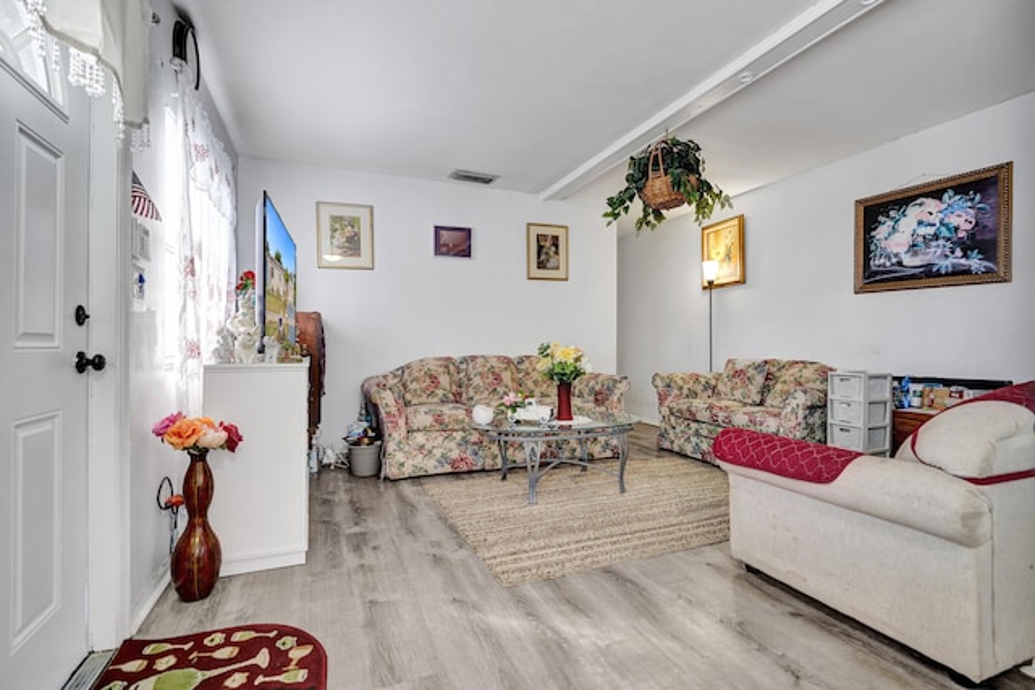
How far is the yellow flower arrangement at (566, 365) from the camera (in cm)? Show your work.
Endpoints: (536, 364), (589, 364)
Actual size ≈ 36.5 cm
Size in pixels = 589 − 536 = 53 px
Focal length ≈ 510 px
Distance = focal length × actual size / size in pixels = 510 × 36.5 / 53 = 351.2 cm
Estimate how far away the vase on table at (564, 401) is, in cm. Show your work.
Endpoints: (564, 381), (564, 421)
Actual size ≈ 27.7 cm
Size in pixels = 421 − 381 = 40 px
Distance = focal length × actual size / size in pixels = 510 × 27.7 / 40 = 353.2 cm
